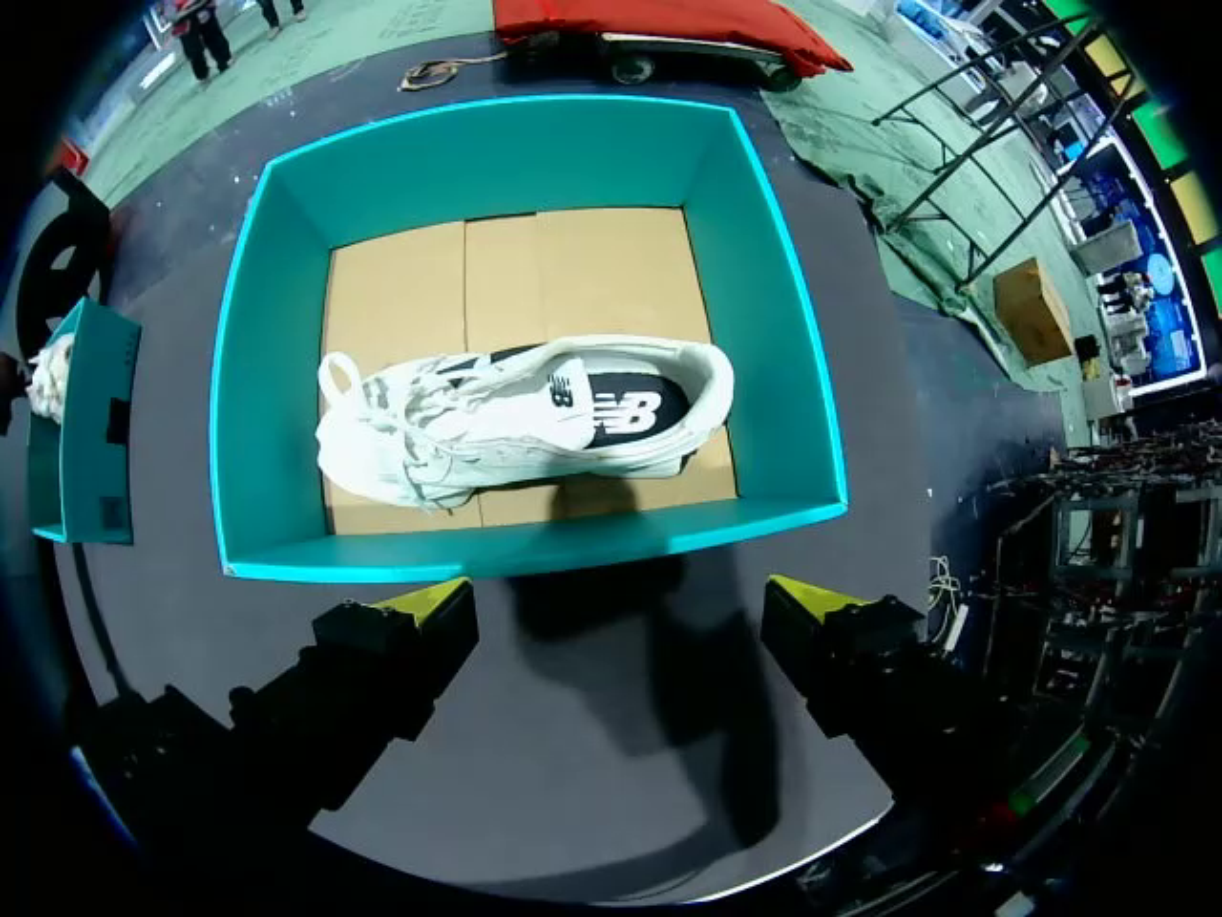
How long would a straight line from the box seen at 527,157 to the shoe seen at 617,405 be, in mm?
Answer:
213 mm
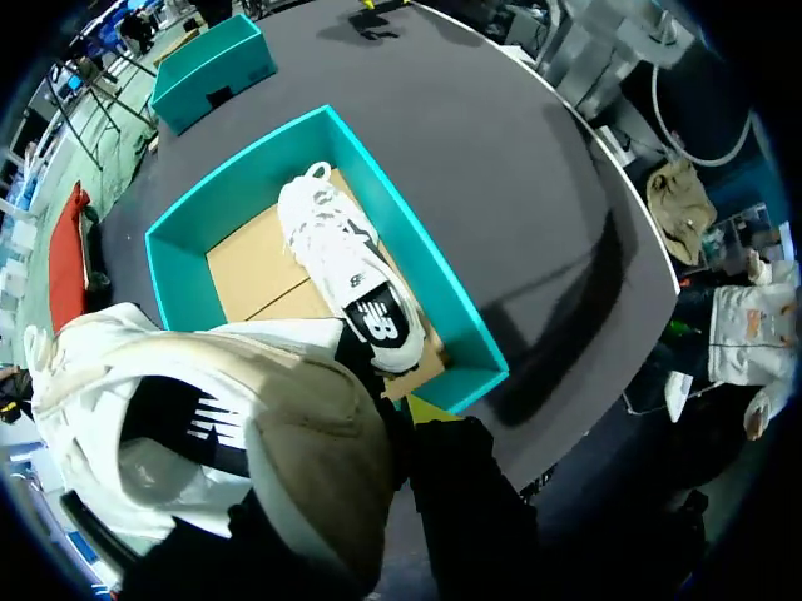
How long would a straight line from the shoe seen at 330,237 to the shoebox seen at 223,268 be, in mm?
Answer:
217 mm
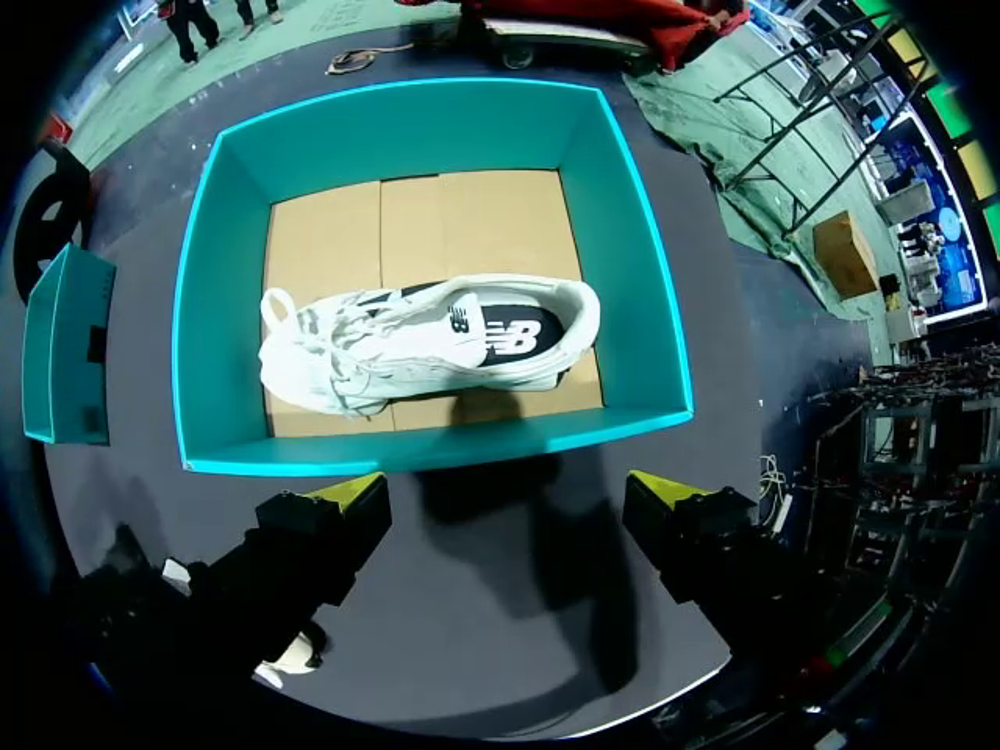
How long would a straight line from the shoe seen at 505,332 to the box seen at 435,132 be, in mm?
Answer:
212 mm
